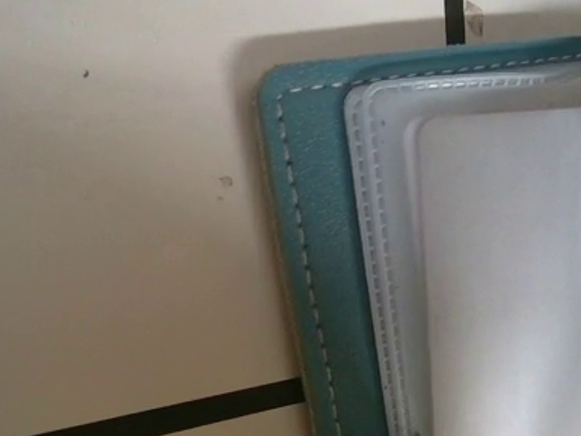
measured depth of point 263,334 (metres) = 0.09
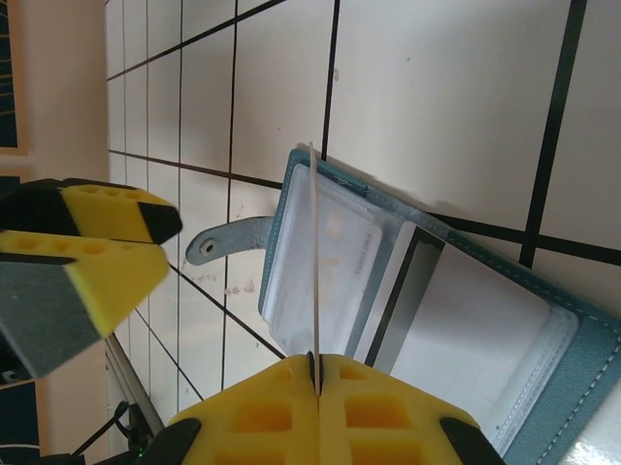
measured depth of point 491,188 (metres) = 0.12
